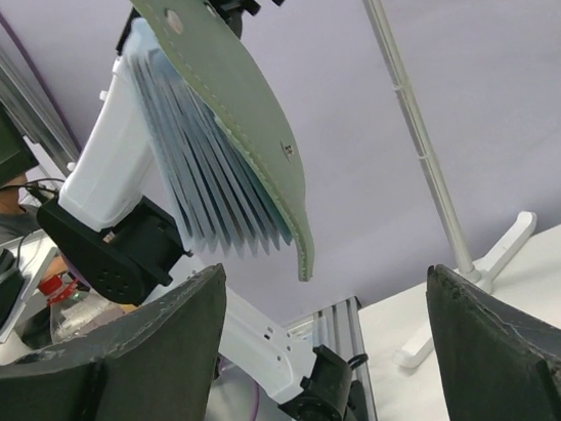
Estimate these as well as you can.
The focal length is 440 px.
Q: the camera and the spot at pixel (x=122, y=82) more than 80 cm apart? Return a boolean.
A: False
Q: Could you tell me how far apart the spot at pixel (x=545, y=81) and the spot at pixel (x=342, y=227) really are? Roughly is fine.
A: About 40 cm
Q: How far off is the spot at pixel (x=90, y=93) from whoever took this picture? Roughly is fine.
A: About 71 cm
